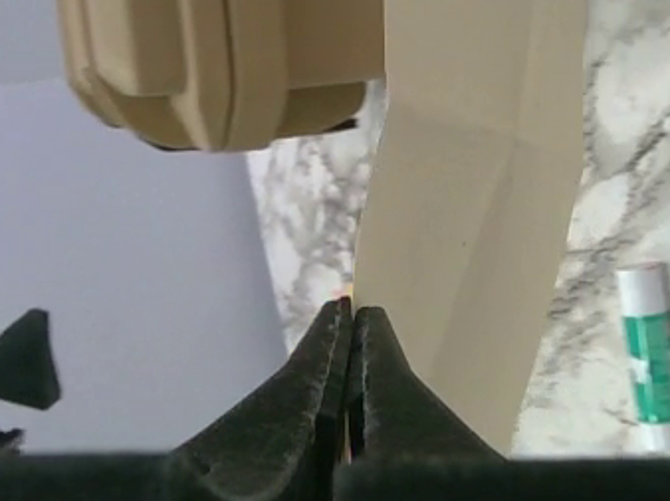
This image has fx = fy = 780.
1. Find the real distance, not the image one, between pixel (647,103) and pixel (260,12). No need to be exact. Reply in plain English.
Best guess: 171 mm.
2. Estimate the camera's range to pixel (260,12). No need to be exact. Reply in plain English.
About 285 mm.
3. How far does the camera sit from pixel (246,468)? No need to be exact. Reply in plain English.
Its depth is about 74 mm.
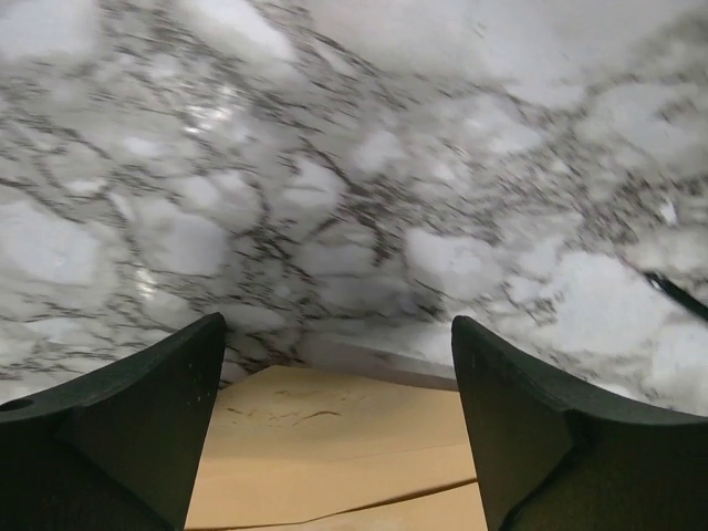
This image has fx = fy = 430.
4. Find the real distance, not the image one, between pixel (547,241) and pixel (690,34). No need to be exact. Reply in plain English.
Best guess: 80 mm.
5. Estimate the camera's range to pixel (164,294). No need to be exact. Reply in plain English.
About 148 mm.
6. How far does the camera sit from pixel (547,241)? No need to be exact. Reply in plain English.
Its depth is about 159 mm.
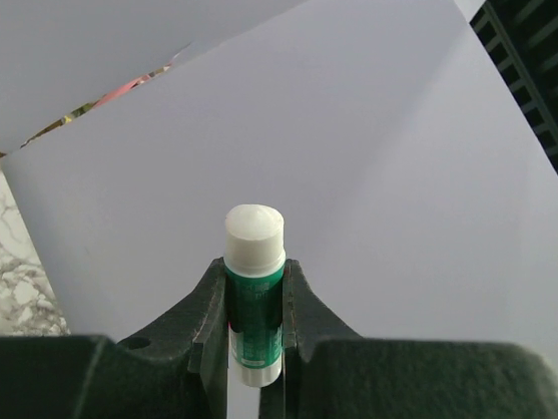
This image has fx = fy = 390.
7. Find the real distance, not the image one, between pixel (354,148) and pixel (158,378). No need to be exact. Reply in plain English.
Best guess: 731 mm.
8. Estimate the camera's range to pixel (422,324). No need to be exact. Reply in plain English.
About 716 mm.
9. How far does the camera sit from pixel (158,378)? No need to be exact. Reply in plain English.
Its depth is about 46 mm.
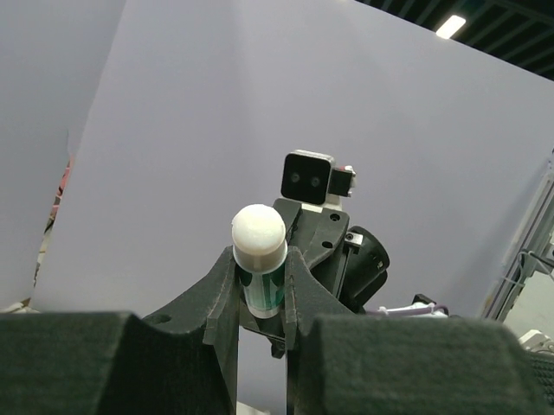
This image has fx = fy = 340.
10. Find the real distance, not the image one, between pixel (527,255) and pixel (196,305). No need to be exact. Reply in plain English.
Best guess: 840 mm.
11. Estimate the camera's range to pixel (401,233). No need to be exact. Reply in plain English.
About 769 mm.
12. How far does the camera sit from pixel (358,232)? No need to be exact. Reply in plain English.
Its depth is about 344 mm.
